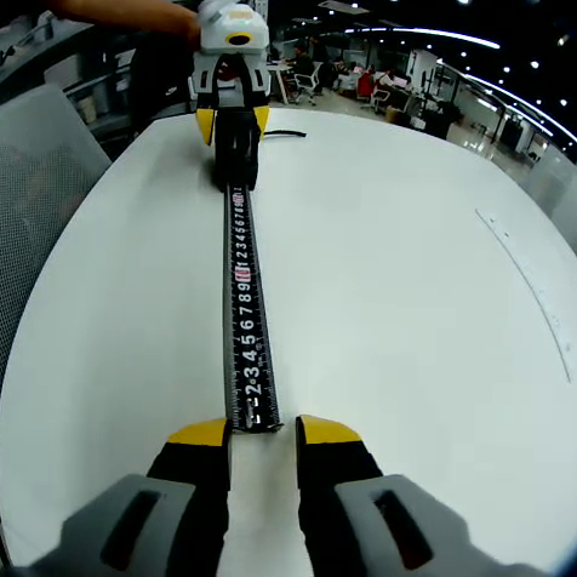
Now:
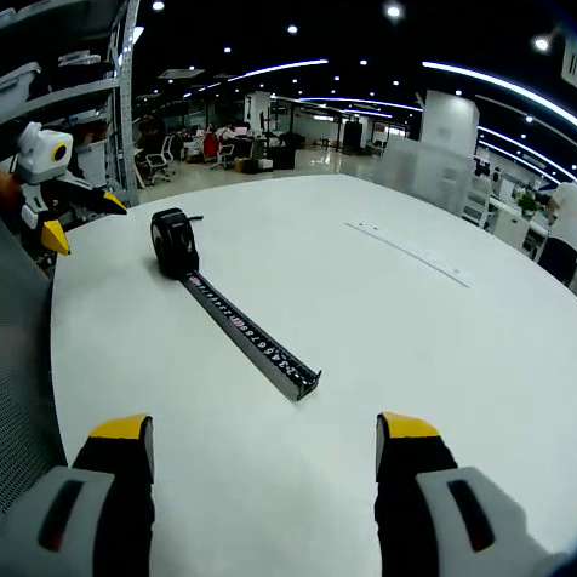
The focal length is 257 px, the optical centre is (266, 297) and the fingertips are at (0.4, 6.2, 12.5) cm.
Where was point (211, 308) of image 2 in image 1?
[227, 240]
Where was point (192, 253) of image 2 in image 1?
[250, 164]
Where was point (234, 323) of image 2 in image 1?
[237, 273]
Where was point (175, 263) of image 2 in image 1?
[224, 171]
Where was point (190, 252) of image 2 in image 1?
[249, 162]
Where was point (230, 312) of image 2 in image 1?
[246, 256]
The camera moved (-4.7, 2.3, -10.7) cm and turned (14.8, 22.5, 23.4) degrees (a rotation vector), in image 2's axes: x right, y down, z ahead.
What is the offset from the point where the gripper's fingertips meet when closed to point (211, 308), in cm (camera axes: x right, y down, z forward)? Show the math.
Same point in image 1: (227, 240)
Lens distortion: small
With the camera's turn undone = (227, 240) rotated by (-14.8, -22.5, -23.4) degrees = (106, 348)
Parallax in x = 106 − 211 = -105 px
Pixels from centre = 106 − 266 = -160 px
Depth = (focal length × move right − pixels from centre × move ahead) ÷ parallax = (257 × (-4.7) − (-160) × (-10.7)) ÷ (-105) = (-1207.9 − 1712) ÷ (-105) = -2919.9 ÷ (-105) = 27.8 cm
Right of the camera ≈ -6.1 cm
Down from the camera ≈ 1.2 cm
Offset = (right, down, depth) − fingertips = (-6.1, 1.2, 27.8) − (0.4, 6.2, 12.5) = (-6.5, -5.0, 15.3) cm
Between the fingers? no
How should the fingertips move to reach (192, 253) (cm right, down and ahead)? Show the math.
Same point in image 1: (250, 164)
Lens distortion: large, but it mostly cancels out here
With the camera's turn undone = (250, 164) rotated by (-14.8, -22.5, -23.4) degrees = (106, 265)
Parallax in x = 106 − 192 = -86 px
Pixels from centre = 106 − 266 = -160 px
Depth = (focal length × move right − pixels from centre × move ahead) ÷ parallax = (257 × (-4.7) − (-160) × (-10.7)) ÷ (-86) = (-1207.9 − 1712) ÷ (-86) = -2919.9 ÷ (-86) = 34.0 cm
Right of the camera ≈ -10.3 cm
Down from the camera ≈ -6.1 cm
Offset = (right, down, depth) − fingertips = (-10.3, -6.1, 34.0) − (0.4, 6.2, 12.5) = (-10.7, -12.3, 21.5) cm
Between the fingers? no
